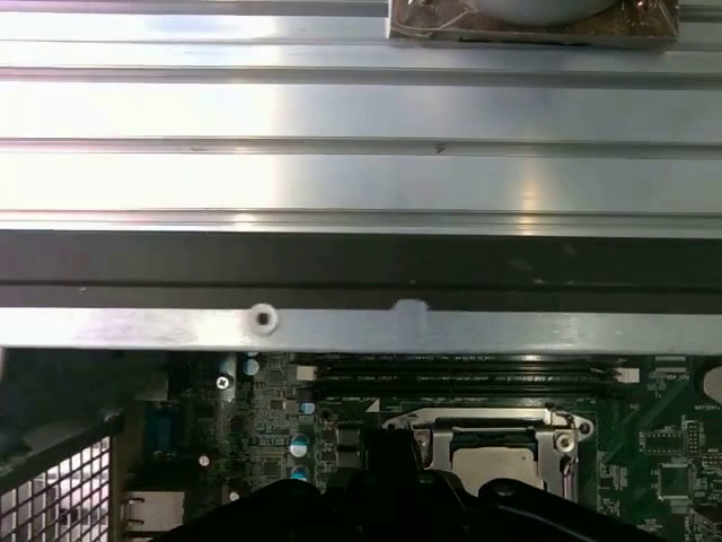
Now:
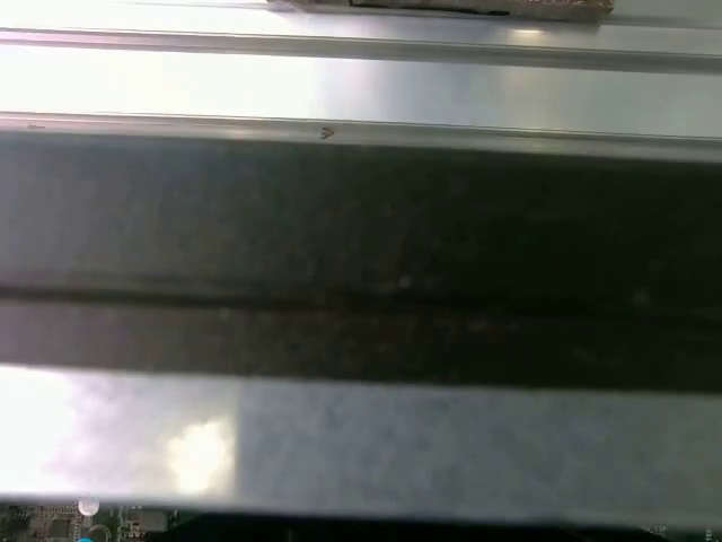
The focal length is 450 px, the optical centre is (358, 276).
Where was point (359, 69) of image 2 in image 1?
[470, 95]
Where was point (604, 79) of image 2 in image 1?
[668, 96]
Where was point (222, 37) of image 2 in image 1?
[357, 71]
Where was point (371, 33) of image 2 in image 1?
[479, 64]
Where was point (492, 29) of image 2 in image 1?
[577, 58]
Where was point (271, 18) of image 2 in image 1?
[395, 53]
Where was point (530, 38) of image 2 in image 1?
[608, 65]
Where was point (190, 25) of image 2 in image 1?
[329, 61]
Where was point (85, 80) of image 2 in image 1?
[245, 110]
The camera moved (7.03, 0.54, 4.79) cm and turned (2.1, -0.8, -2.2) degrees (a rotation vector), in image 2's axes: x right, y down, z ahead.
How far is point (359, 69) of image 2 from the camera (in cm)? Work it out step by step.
Same point in image 1: (470, 95)
Lens distortion: small
Without the rotation = (470, 95) rotated by (-2.1, 0.8, 2.2) degrees = (482, 118)
Shift in x = 482 - 359 = 123 px
Pixels from centre = 482 - 358 = 124 px
Depth = (focal length × move right - pixels from centre × move ahead) / shift = (450 × 7.03 - 124 × 4.79) / 123 = (3163.5 - 593.96) / 123 = 2569.54 / 123 = 20.9 cm
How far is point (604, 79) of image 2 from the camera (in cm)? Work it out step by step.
Same point in image 1: (668, 96)
Lens distortion: small
Without the rotation = (668, 96) rotated by (-2.1, 0.8, 2.2) degrees = (679, 125)
Shift in x = 679 - 604 = 75 px
Pixels from centre = 679 - 358 = 321 px
Depth = (focal length × move right - pixels from centre × move ahead) / shift = (450 × 7.03 - 321 × 4.79) / 75 = (3163.5 - 1537.59) / 75 = 1625.91 / 75 = 21.7 cm
